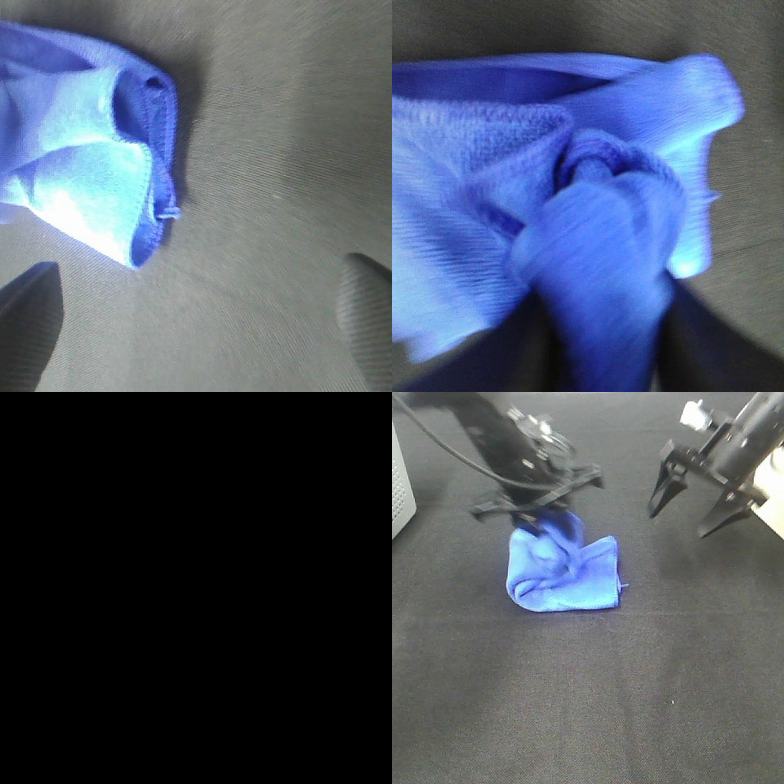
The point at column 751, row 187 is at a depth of 25 cm.
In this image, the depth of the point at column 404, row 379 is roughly 21 cm.
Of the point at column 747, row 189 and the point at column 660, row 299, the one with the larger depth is the point at column 747, row 189.
